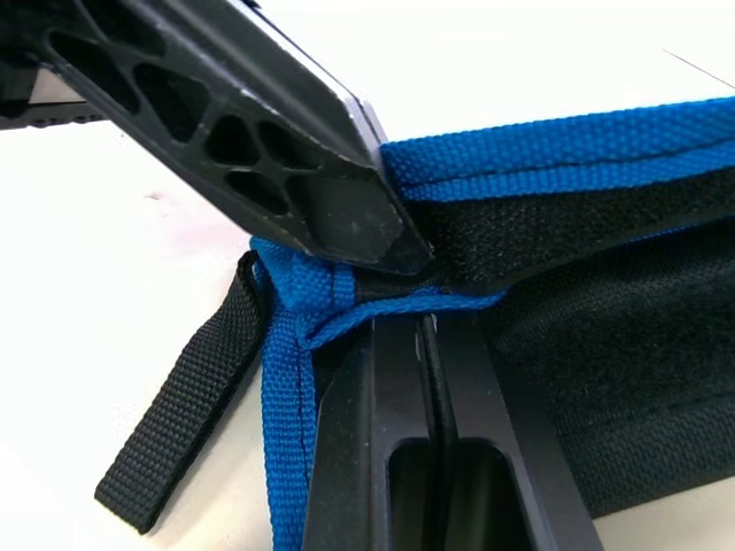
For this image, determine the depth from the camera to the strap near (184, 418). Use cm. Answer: 9.6 cm.
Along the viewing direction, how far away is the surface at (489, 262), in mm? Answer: 74 mm.
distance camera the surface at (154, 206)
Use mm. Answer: 135 mm.
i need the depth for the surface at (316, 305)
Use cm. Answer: 8.0 cm.
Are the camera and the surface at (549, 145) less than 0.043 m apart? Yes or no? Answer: No.
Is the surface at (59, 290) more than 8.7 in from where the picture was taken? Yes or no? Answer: No.
